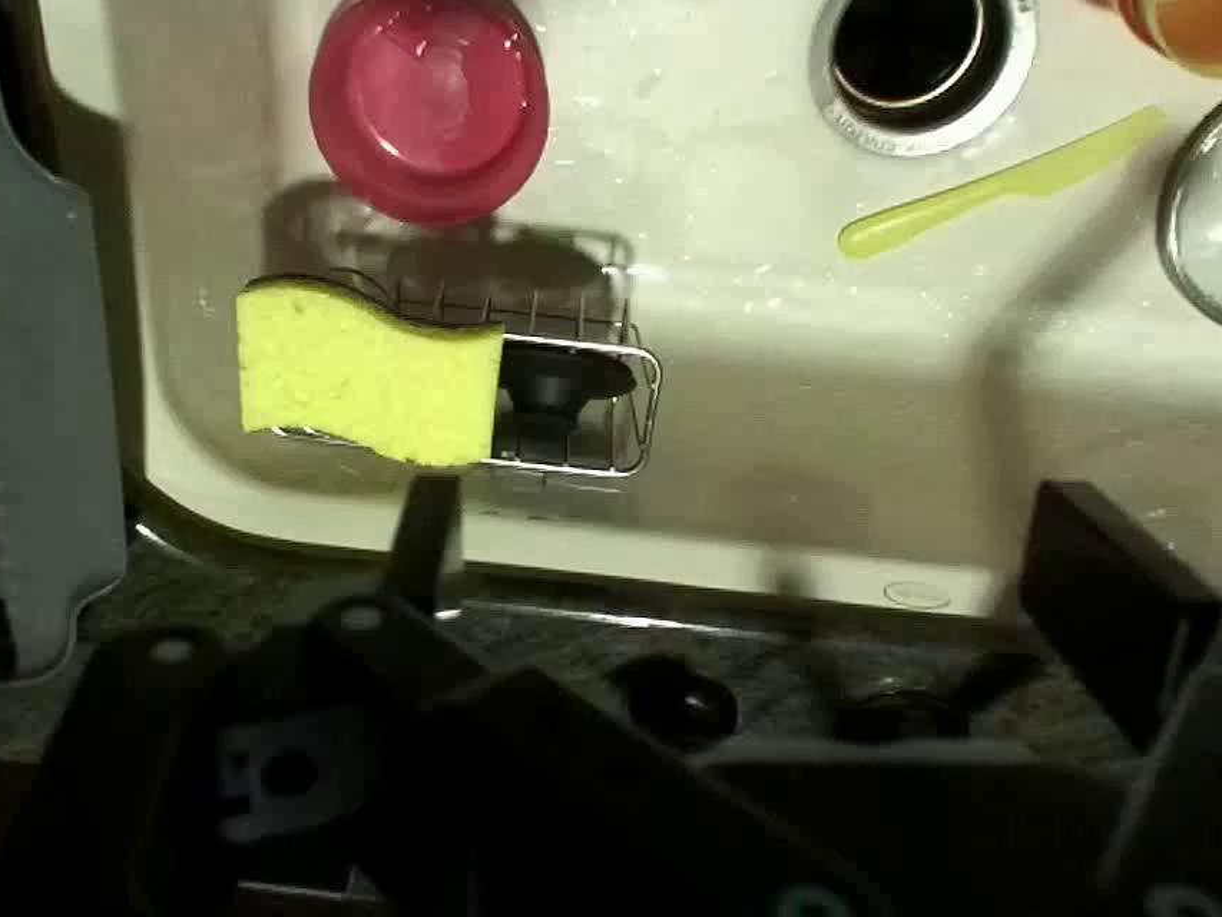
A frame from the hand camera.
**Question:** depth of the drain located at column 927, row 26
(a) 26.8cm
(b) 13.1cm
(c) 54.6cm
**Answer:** (c)

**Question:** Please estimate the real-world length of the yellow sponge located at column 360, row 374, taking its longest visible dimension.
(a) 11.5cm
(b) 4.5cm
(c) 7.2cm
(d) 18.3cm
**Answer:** (a)

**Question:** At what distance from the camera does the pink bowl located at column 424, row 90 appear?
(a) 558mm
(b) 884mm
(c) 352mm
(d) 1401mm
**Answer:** (a)

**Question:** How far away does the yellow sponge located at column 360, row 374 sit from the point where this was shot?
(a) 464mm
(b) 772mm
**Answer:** (a)

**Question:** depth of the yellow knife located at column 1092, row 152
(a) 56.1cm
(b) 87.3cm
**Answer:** (a)

